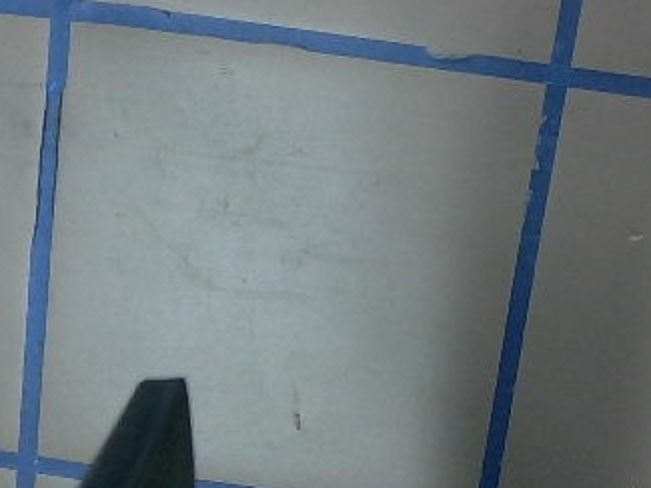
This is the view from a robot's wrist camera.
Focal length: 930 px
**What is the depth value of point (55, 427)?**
49.8 cm

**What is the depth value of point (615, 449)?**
47.3 cm

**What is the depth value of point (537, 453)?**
47.7 cm

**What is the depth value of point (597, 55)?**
43.0 cm

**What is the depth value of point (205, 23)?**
44.4 cm

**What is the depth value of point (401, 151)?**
44.9 cm

